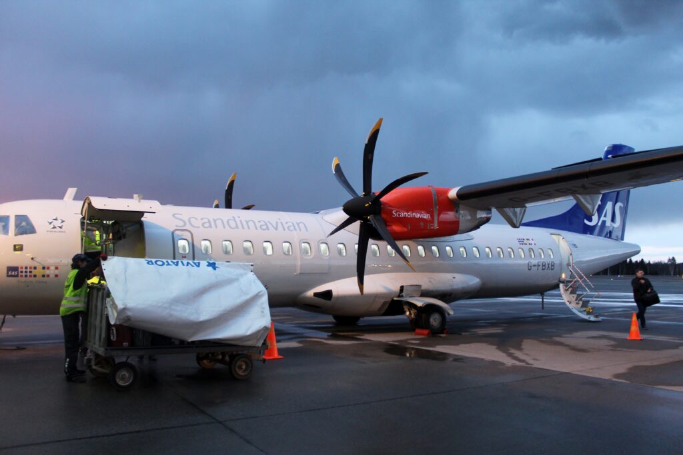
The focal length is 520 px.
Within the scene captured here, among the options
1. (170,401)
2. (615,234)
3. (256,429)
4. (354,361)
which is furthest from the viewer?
(615,234)

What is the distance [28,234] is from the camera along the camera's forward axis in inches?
402

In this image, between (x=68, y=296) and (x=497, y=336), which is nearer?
(x=68, y=296)

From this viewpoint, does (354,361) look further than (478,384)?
Yes

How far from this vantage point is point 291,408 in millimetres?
6250

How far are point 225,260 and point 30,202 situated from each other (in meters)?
4.18

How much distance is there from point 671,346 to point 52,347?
45.2 feet

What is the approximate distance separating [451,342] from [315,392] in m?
6.01

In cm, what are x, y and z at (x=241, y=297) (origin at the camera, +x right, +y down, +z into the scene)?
(-153, 107, 794)

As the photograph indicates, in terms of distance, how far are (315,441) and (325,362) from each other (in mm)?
4398

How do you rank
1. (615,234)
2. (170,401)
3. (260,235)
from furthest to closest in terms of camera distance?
(615,234) > (260,235) > (170,401)

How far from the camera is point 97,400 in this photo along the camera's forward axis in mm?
6582

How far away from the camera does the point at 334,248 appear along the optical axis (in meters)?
13.8

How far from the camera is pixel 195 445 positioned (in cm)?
490

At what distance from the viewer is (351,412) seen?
6.11 m

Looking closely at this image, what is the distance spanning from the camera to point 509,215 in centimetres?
1489

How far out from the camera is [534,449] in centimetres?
488

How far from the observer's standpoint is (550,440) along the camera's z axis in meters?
5.15

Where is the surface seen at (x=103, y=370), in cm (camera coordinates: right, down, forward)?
(-353, 211, 770)

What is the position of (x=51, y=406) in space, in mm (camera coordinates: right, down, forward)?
(-3457, 2140, 6207)

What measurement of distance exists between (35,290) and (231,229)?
425cm

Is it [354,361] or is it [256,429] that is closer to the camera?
[256,429]

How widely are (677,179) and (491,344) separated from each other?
248 inches
